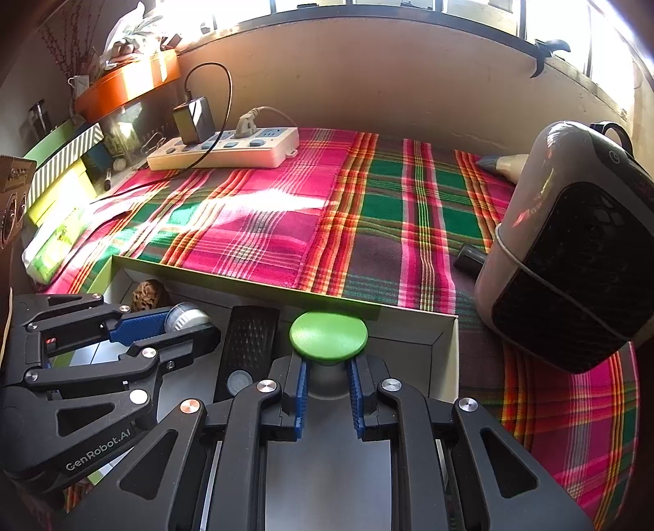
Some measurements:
Prompt: Depth check: which is nearer the camera, the box seen at x=408, y=327 or pixel x=369, y=88?
Response: The box seen at x=408, y=327

Prompt: Depth check: which is nearer the camera, pixel x=119, y=187 or pixel x=200, y=90?
Response: Pixel x=119, y=187

Prompt: Depth check: which is nearer the camera, pixel x=428, y=177 or pixel x=397, y=386?
Response: Pixel x=397, y=386

Prompt: Depth check: which is nearer the camera, pixel x=516, y=421 or pixel x=245, y=165?
Response: Pixel x=516, y=421

Prompt: Estimate how far pixel x=369, y=88 lies from the box seen at x=408, y=327 in the physical scene. I need it in inches.
Response: 15.1 inches

Prompt: Straight-line distance, pixel x=397, y=386 to pixel x=428, y=177? I need it in inches.
Response: 9.4 inches

Prompt: how far away is pixel x=119, y=187 from pixel x=516, y=421
I need it in inches.
Response: 22.5 inches

